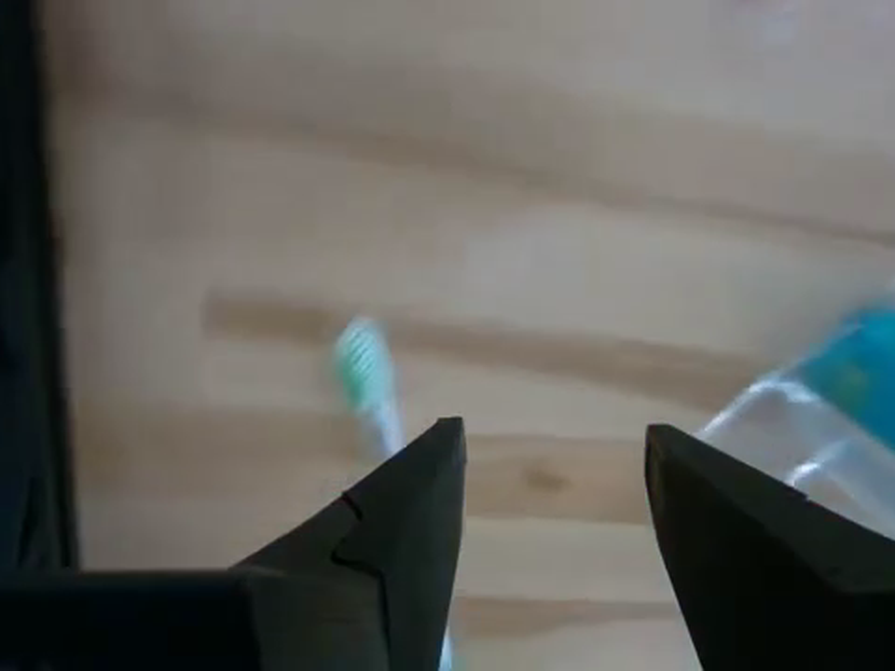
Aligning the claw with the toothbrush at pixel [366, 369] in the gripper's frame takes 6 centimetres to the left and 3 centimetres down.
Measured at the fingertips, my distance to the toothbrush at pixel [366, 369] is 13 centimetres.
